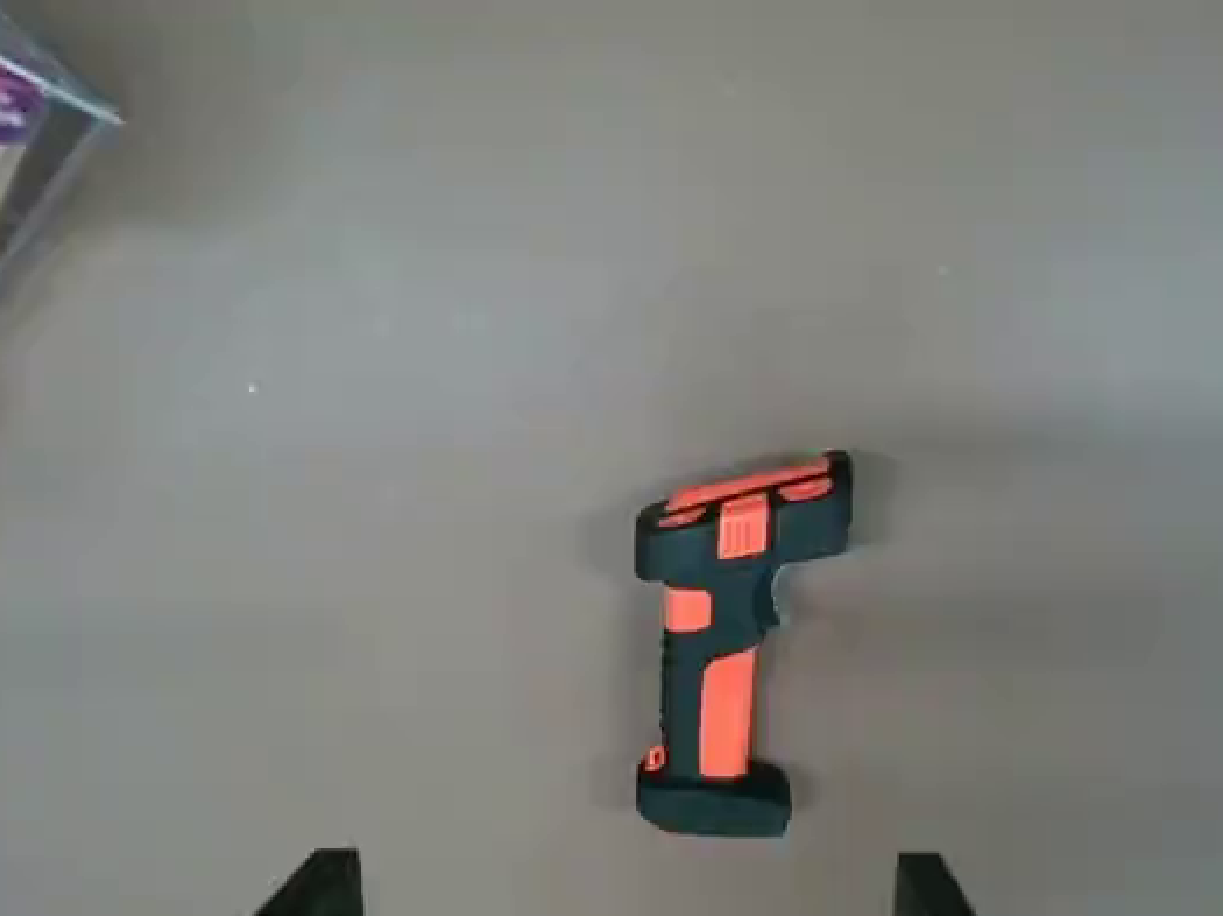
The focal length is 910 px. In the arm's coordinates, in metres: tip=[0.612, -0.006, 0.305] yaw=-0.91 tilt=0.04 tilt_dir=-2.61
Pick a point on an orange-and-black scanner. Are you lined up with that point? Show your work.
Orange-and-black scanner: at (716, 541)
Spot straight below the gripper: (677, 584)
Offset right in the picture ≈ 0.019 m
Offset up in the picture ≈ 0.021 m
Picture right, in the arm's axes = (cos(yaw), sin(yaw)) = (cos(-0.91), sin(-0.91)) = (0.614, -0.790)
Picture up, in the arm's axes = (-sin(yaw), cos(yaw)) = (0.790, 0.614)
Move = offset right * picture right + offset up * picture up = 0.019 * (0.614, -0.790) + 0.021 * (0.790, 0.614) = (0.028, -0.002) m
Goal = tip + move = (0.612, -0.006) + (0.028, -0.002) = (0.640, -0.008) m
Length of the move = sqrt(0.028^2 + (-0.002)^2) = 0.028 m
Lined up (within 0.02 m)? 0.028 >= 0.02, so no
